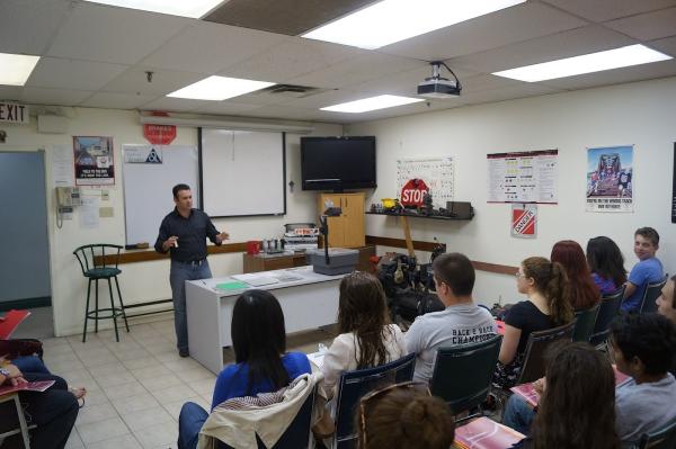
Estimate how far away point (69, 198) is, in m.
5.211
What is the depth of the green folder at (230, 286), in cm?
425.6
